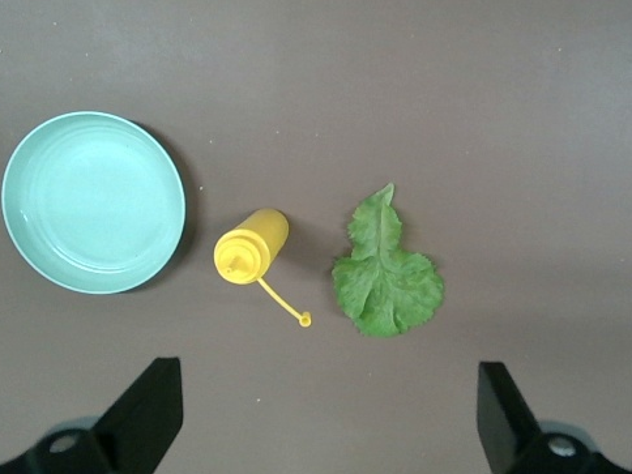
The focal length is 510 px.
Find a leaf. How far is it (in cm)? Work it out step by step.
Position in the image: (388, 287)
Endpoints: (353, 219), (409, 328)
Size in pixels = sqrt((409 - 353)^2 + (328 - 219)^2) = 123 px
Actual size: about 13.9 cm
Distance = focal length * actual size / size in pixels = 510 * 13.9 / 123 = 57.6 cm
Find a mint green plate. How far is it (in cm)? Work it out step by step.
Position in the image: (93, 193)
Endpoints: (3, 203), (184, 203)
Size in pixels = 184 - 3 = 181 px
Actual size: about 19.7 cm
Distance = focal length * actual size / size in pixels = 510 * 19.7 / 181 = 55.5 cm
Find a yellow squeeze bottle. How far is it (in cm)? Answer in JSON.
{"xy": [247, 251], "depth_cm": 41.5}
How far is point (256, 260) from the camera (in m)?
0.418
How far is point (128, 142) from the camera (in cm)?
54.7
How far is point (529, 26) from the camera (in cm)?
53.9
